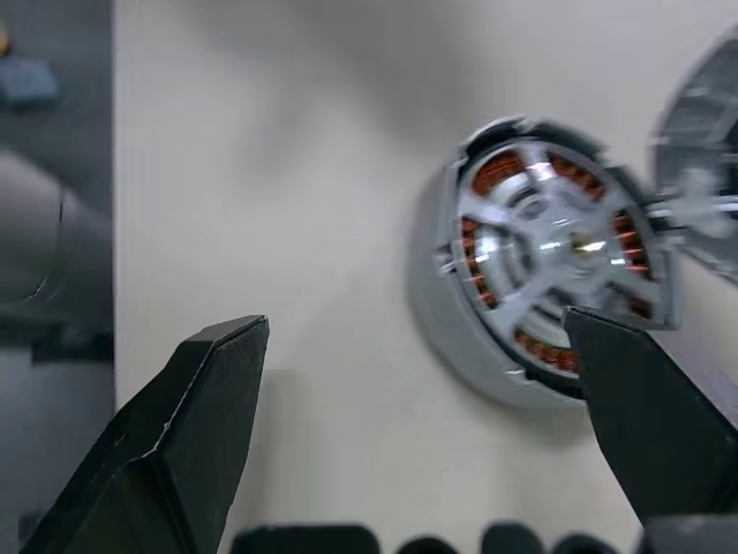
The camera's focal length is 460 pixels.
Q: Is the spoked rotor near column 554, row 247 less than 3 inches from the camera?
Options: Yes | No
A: No
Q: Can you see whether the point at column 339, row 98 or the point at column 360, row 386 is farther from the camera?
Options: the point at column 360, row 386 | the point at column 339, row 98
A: the point at column 339, row 98
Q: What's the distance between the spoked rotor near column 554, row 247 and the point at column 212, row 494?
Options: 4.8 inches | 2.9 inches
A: 4.8 inches
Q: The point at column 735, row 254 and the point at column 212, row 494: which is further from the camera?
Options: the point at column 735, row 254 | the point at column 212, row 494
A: the point at column 735, row 254
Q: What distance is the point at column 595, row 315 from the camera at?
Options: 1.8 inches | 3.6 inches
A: 3.6 inches
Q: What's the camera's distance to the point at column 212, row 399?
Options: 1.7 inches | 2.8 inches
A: 2.8 inches
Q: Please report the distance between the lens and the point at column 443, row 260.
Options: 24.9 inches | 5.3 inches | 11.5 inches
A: 5.3 inches
